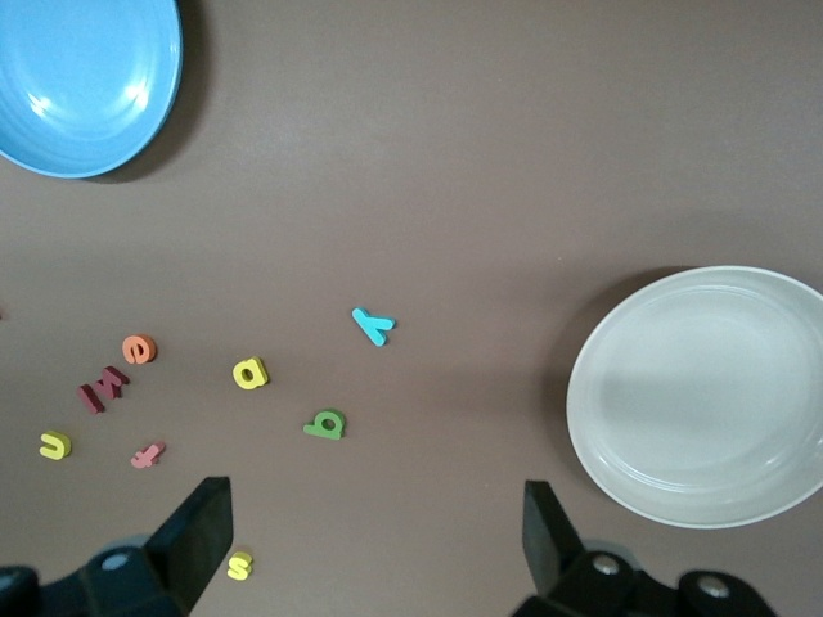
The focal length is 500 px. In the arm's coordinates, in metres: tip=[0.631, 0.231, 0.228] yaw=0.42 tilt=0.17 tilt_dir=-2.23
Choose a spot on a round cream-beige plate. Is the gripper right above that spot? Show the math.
Round cream-beige plate: at (704, 396)
Spot straight below the gripper: (442, 329)
Error right in the image ≈ 0.194 m
Error up in the image ≈ -0.045 m
Image right, in the arm's axes = (cos(yaw), sin(yaw)) = (cos(0.42), sin(0.42)) = (0.913, 0.408)
Image up, in the arm's axes = (-sin(yaw), cos(yaw)) = (-0.408, 0.913)
Move = error right * image right + error up * image up = 0.194 * (0.913, 0.408) + (-0.045) * (-0.408, 0.913) = (0.195, 0.038) m
Goal = tip + move = (0.631, 0.231) + (0.195, 0.038) = (0.826, 0.269) m
Distance to move = sqrt(0.195^2 + 0.038^2) = 0.199 m
Lined up (within 0.02 m)? 0.199 >= 0.02, so no
